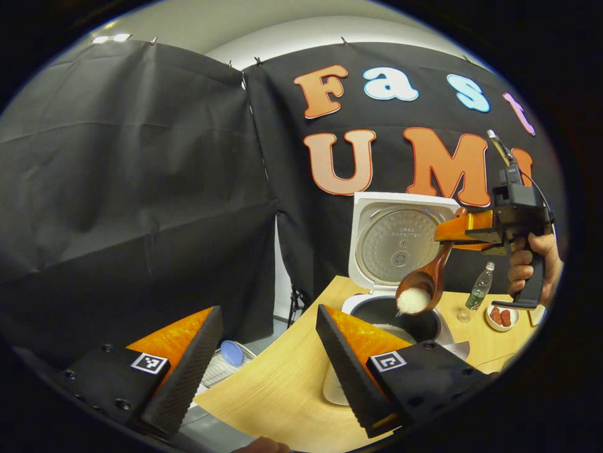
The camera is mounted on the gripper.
- Distance of the spot at (308, 244) from the lens? Tell me briefly.
- Depth: 1060 mm.
- How far away from the viewer does the white rice cooker sit? Tell me briefly.
- Estimated at 405 mm.
- For my depth test, please say which of the spot at (418, 155) and the spot at (289, 272) is the farther object. Tell me briefly.
- The spot at (289, 272), I'd say.
